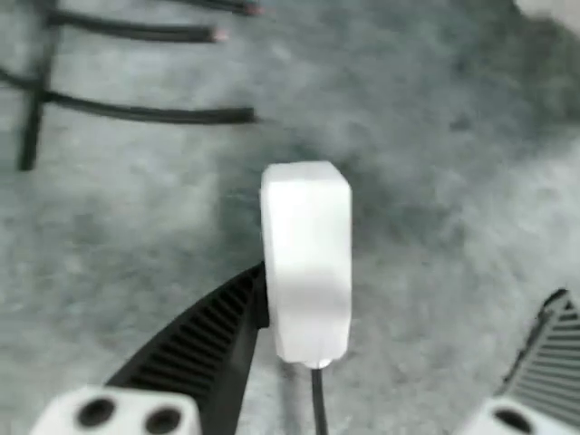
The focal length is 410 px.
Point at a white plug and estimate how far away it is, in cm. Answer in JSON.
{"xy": [304, 195], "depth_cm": 9.6}
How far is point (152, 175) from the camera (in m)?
0.12
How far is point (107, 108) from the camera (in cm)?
11.2
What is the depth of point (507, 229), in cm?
12.0
